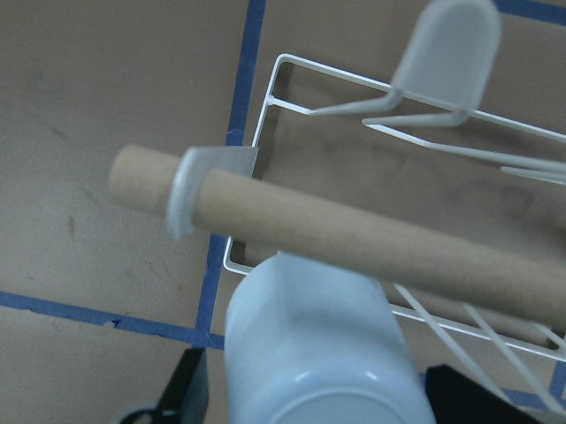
the point at (186, 240) distance to camera: 26.3 cm
viewer distance to the point at (49, 358): 27.6 cm
the point at (193, 238) to the point at (462, 125) straight line: 18.0 cm
the point at (376, 91) depth (from camera): 24.7 cm
the point at (462, 125) depth value: 24.9 cm
the point at (139, 378) camera range: 27.6 cm
